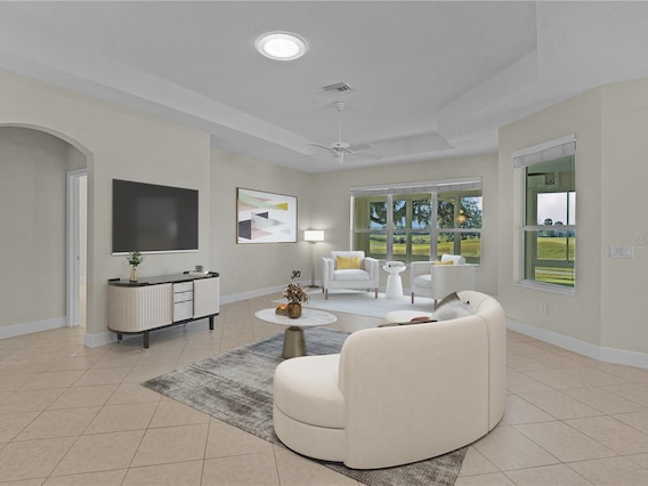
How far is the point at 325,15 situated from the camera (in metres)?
2.85

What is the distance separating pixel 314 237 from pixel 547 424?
6250 mm

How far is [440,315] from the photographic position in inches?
98.7

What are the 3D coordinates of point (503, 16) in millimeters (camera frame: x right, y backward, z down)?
(1357, -2892, -1715)

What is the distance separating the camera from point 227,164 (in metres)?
6.54

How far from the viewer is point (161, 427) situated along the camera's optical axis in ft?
7.66

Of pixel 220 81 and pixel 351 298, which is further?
pixel 351 298

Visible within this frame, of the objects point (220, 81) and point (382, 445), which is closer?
point (382, 445)

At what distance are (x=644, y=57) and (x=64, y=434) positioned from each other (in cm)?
499

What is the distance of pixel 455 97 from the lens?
462 cm

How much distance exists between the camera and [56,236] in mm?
4678

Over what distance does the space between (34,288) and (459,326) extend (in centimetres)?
488

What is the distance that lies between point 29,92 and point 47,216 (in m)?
1.75

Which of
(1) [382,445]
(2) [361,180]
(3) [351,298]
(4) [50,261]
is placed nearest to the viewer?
(1) [382,445]

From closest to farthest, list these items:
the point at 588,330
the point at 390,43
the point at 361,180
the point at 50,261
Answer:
the point at 390,43 < the point at 588,330 < the point at 50,261 < the point at 361,180

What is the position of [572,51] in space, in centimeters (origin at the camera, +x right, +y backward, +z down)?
(194, -301, -150)

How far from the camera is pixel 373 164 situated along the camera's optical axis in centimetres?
791

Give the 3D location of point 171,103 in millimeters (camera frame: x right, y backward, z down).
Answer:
(-1715, -4166, -1572)

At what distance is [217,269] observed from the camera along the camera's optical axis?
6.41 m

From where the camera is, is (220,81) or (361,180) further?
(361,180)

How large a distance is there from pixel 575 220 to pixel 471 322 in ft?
9.10

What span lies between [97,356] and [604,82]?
554cm

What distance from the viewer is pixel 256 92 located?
4389 millimetres
